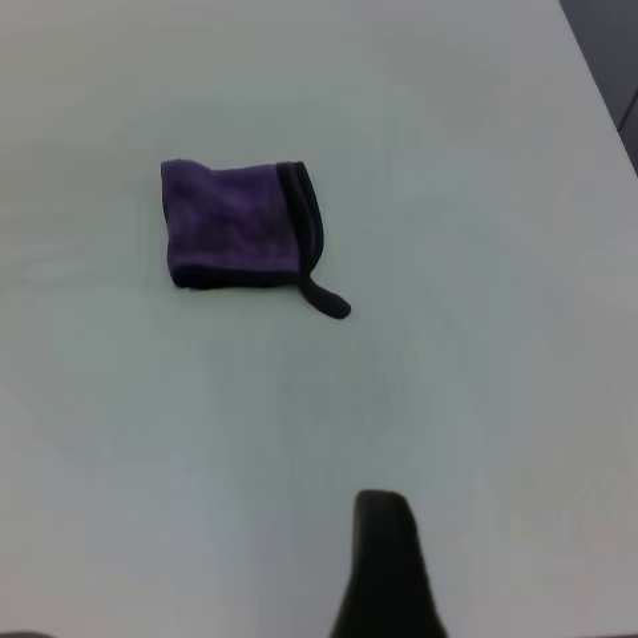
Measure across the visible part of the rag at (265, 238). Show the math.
Real size ≈ 11.3 cm
Edges: (168, 238), (324, 239)
Apparent size = √((324 - 168)² + (239 - 238)²) = 156 px
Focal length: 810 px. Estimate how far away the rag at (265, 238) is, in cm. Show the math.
Distance = focal length × real size / apparent size = 810 × 11.3 / 156 = 58.7 cm
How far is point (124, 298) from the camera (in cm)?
57.6
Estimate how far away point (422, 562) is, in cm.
47.0
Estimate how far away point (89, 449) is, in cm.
51.1
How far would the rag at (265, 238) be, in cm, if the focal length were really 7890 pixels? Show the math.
Distance = focal length × real size / apparent size = 7890 × 11.3 / 156 = 571.5 cm
